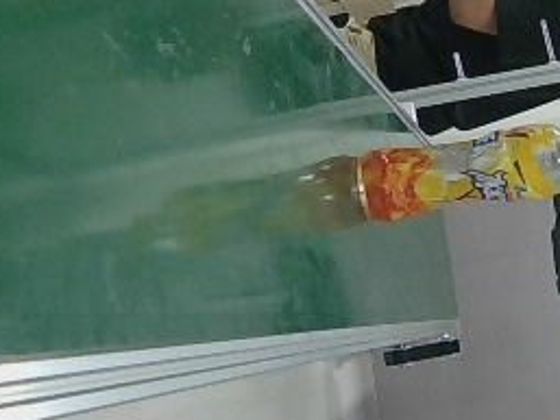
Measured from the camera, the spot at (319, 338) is 67 centimeters away.
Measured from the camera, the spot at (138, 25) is 43 centimeters away.
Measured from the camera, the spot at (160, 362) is 41 centimeters away.
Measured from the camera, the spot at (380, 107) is 108 centimeters away.
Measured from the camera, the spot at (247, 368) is 51 centimeters away.
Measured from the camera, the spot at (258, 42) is 63 centimeters away.
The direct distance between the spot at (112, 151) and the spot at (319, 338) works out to 32 centimeters.
